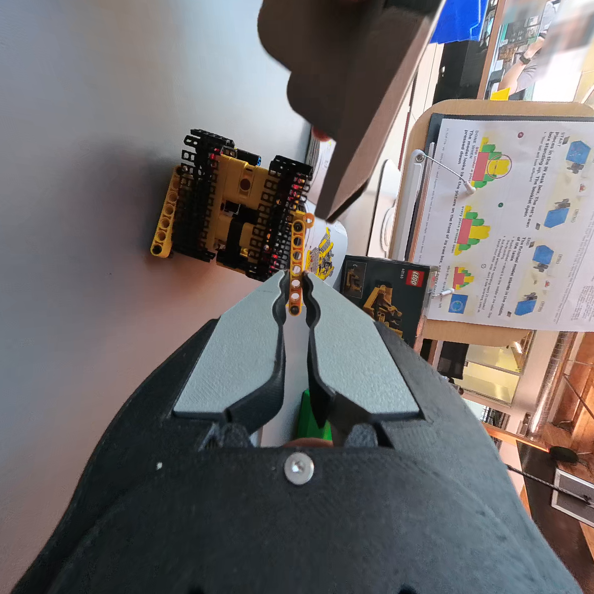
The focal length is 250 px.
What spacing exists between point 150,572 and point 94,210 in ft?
0.486

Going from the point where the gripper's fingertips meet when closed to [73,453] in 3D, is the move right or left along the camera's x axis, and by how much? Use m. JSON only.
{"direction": "left", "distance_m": 0.126}

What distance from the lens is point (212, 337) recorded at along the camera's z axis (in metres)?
0.087

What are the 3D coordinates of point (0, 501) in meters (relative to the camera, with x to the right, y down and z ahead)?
(-0.143, 0.099, 0.120)

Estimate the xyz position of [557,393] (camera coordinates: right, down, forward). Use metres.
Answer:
(5.197, 1.926, 4.981)

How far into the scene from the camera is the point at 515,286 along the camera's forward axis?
1.239ft

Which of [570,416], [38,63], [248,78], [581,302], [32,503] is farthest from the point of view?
[570,416]

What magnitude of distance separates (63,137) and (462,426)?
187mm

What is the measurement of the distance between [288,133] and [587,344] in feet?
22.403

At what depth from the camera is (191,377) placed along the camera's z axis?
0.073 m

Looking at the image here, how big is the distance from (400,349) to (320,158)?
9.05 inches

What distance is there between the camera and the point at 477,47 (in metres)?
1.426

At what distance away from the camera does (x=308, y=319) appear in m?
0.116

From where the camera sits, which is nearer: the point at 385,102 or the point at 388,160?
the point at 385,102

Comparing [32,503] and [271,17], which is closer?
[271,17]

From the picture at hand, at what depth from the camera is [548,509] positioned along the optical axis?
12.820 feet

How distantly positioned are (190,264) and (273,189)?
0.268ft

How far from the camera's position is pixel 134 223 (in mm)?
143

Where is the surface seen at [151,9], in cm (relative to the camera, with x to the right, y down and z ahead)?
(-7.5, -14.9, 12.9)

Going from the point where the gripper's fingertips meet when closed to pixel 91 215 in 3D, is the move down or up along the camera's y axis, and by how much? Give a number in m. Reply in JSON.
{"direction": "up", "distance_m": 0.028}

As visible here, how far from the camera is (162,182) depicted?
0.151 metres

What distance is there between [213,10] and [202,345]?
20.6cm

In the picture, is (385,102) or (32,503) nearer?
(385,102)

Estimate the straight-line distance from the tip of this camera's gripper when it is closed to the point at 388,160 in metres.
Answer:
0.390

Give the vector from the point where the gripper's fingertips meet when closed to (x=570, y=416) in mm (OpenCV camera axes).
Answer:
(5386, 2364, 4758)

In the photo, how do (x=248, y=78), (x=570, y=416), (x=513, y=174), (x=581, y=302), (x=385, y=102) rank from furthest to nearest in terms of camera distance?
(x=570, y=416), (x=581, y=302), (x=513, y=174), (x=248, y=78), (x=385, y=102)

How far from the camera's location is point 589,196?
33.6 centimetres
